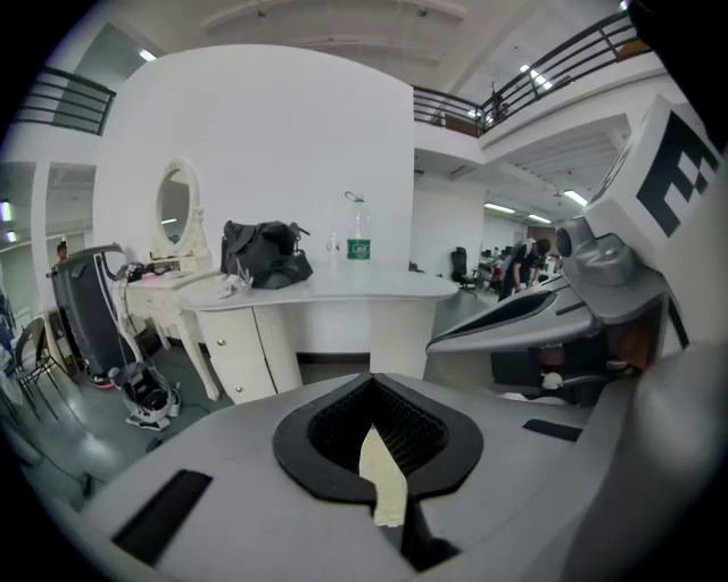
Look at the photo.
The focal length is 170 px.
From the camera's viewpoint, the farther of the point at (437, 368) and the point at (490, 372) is the point at (437, 368).
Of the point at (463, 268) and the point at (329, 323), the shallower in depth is the point at (329, 323).
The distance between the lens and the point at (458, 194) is 3.660 meters.
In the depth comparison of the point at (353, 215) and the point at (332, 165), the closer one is the point at (353, 215).
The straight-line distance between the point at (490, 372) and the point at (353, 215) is 0.619 meters.
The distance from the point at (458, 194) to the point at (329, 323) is 4.346 meters.
